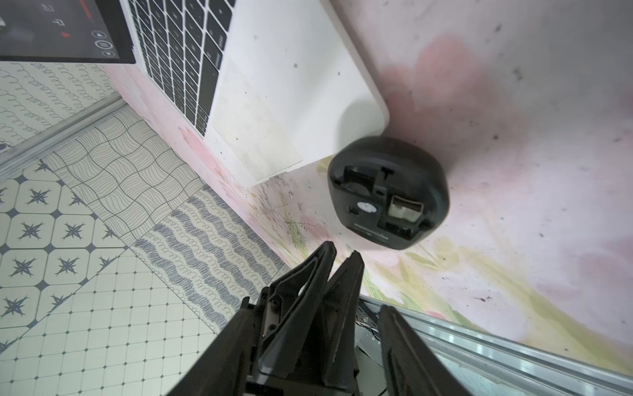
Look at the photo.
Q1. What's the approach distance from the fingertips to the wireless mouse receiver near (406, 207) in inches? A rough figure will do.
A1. 1 inch

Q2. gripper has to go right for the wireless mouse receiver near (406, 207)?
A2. yes

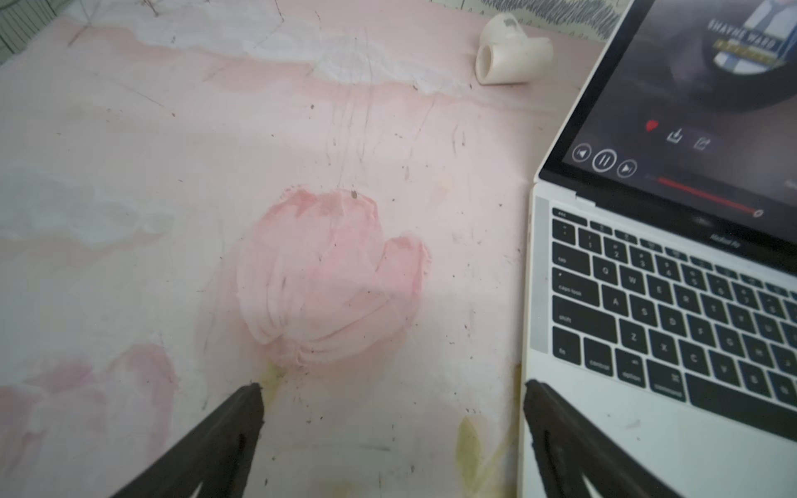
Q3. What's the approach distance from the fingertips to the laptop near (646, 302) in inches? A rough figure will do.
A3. 3 inches

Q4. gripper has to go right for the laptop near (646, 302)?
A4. yes

